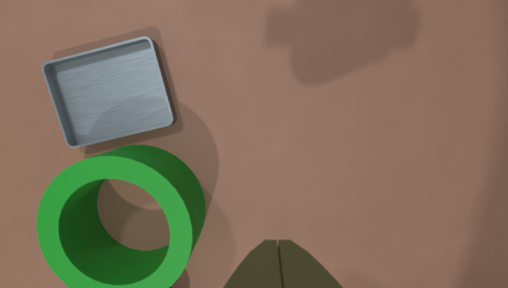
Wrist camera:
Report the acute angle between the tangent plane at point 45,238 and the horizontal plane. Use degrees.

0 deg

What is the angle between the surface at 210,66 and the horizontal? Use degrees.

0 deg

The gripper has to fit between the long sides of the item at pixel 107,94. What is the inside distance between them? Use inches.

2.5 inches

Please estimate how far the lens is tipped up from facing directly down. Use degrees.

9 deg

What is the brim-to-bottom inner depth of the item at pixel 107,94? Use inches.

0.4 inches

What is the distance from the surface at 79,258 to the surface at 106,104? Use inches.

4.5 inches

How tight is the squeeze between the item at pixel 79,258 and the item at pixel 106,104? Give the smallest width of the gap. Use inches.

0.3 inches

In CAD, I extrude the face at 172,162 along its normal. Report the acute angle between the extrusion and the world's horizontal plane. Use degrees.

0 deg

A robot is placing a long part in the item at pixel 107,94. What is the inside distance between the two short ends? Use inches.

3.3 inches

